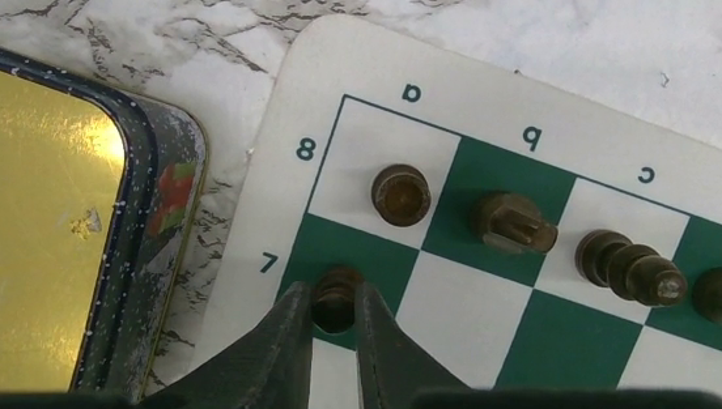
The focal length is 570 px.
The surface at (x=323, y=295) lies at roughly 0.15 m from the camera.
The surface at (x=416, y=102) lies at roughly 0.17 m from the camera.
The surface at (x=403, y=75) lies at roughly 0.17 m from the camera.
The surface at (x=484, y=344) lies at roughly 0.18 m from the camera.
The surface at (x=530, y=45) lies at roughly 0.17 m from the camera.
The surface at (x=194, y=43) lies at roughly 0.17 m from the camera.
